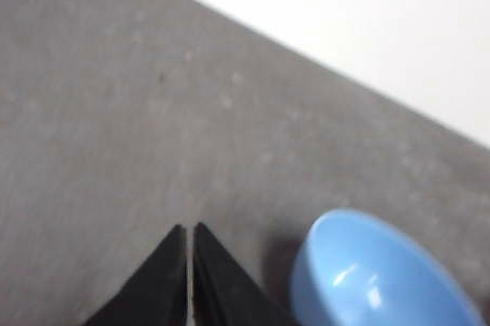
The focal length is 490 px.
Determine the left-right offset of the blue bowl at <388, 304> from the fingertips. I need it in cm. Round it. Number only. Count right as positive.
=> 14
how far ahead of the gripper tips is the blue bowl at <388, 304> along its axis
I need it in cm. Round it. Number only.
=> 17
